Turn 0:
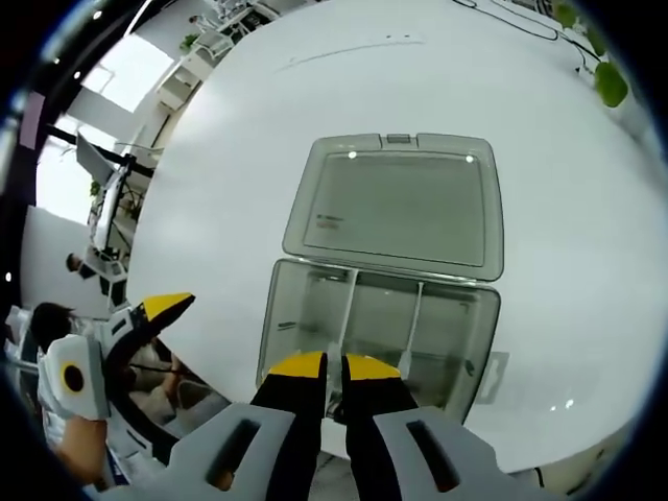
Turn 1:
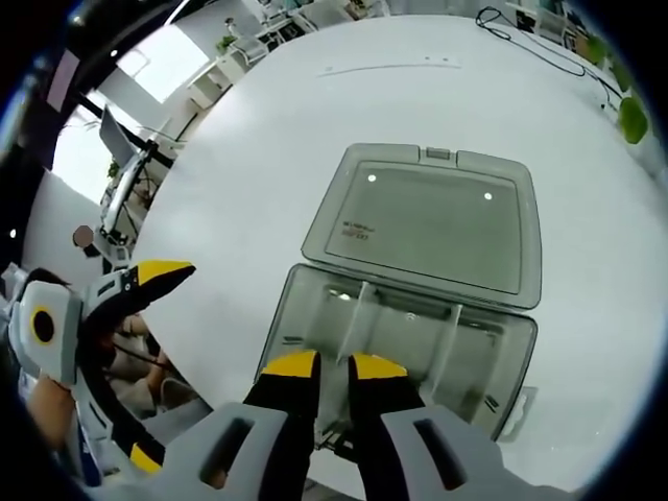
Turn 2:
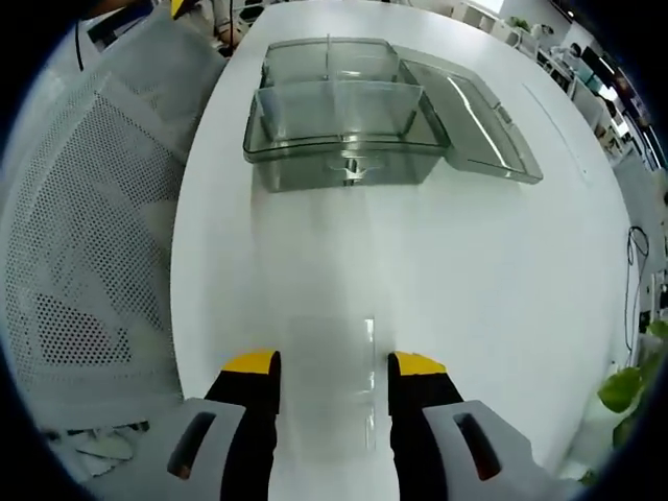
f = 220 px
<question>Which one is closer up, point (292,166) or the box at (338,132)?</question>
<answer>point (292,166)</answer>
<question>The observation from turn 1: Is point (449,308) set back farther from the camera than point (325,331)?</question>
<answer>no</answer>
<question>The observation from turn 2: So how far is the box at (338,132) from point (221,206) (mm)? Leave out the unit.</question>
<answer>104</answer>
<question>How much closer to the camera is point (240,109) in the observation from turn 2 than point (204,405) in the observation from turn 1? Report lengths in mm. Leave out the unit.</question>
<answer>27</answer>
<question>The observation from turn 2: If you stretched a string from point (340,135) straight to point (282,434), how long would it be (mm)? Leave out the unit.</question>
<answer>218</answer>
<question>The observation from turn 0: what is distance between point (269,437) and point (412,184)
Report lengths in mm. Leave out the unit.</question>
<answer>174</answer>
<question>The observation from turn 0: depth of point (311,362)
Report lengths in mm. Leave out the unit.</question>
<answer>99</answer>
